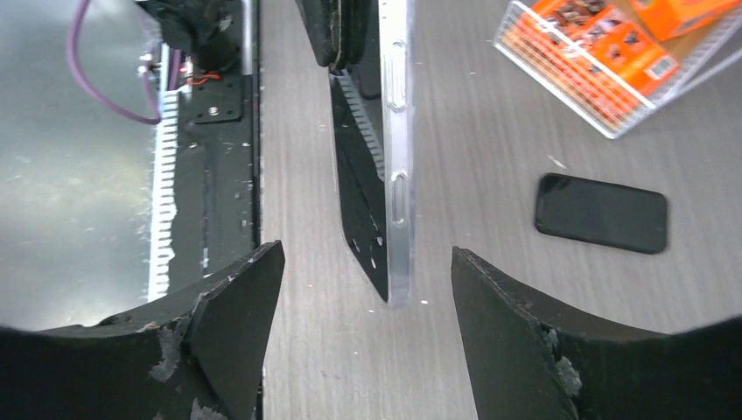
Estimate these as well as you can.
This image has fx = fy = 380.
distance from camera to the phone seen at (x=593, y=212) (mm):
446
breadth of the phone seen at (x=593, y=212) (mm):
76
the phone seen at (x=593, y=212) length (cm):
15
